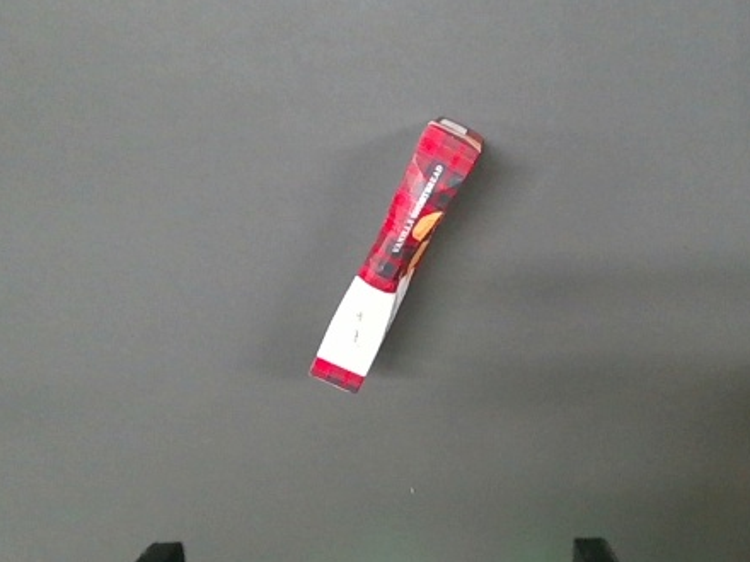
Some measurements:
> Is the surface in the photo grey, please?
Yes, the surface is a plain grey.
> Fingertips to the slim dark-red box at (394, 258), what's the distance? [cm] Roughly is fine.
Approx. 36 cm
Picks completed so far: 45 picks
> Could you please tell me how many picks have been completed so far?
45 picks
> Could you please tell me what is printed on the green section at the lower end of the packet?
That section is white, not green.
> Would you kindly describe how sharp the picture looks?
The picture is a little soft, so the small print is hard to read.
